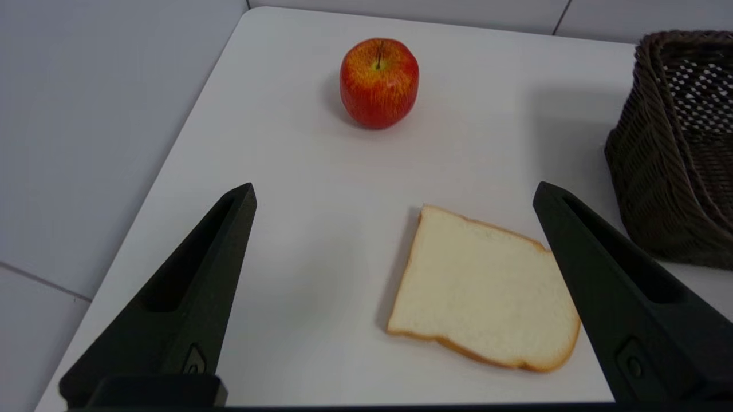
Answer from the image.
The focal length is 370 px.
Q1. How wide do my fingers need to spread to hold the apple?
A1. Maybe 2.8 inches.

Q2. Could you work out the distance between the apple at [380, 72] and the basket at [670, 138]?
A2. Estimated: 8.8 inches.

